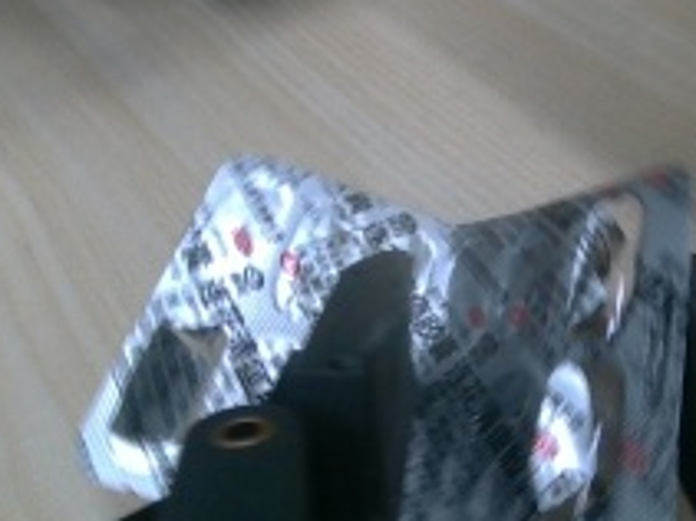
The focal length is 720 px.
Query: i need the depth for the crumpled silver blister pack at x=496, y=370
(in meters) Answer in a sentence.
Result: The camera is 0.089 m from the crumpled silver blister pack at x=496, y=370.
Query: i need the depth for the spot at x=47, y=298
(in meters) Answer in a sentence.
Result: The camera is 0.151 m from the spot at x=47, y=298.
Query: i need the depth for the spot at x=47, y=499
(in meters) Answer in a sentence.
Result: The camera is 0.126 m from the spot at x=47, y=499.
Query: i need the depth for the spot at x=192, y=337
(in meters) Answer in a sentence.
Result: The camera is 0.105 m from the spot at x=192, y=337.
Query: i need the depth for the spot at x=44, y=229
(in meters) Answer in a sentence.
Result: The camera is 0.162 m from the spot at x=44, y=229.
